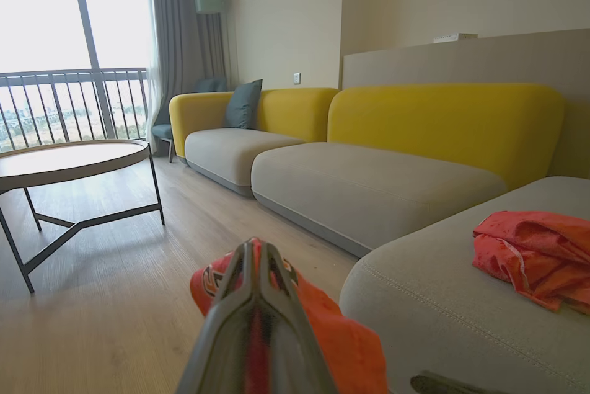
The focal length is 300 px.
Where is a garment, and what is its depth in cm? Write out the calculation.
Position in the image: (542, 250)
Endpoints: (543, 306), (552, 213)
Size in pixels = √((552 − 543)² + (306 − 213)²) = 93 px
Actual size ≈ 14.2 cm
Depth = focal length × actual size / size in pixels = 300 × 14.2 / 93 = 45.8 cm
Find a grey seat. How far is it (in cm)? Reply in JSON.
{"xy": [462, 329], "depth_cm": 46.6}
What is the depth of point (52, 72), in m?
2.761
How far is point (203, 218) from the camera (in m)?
1.727
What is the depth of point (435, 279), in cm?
54.1
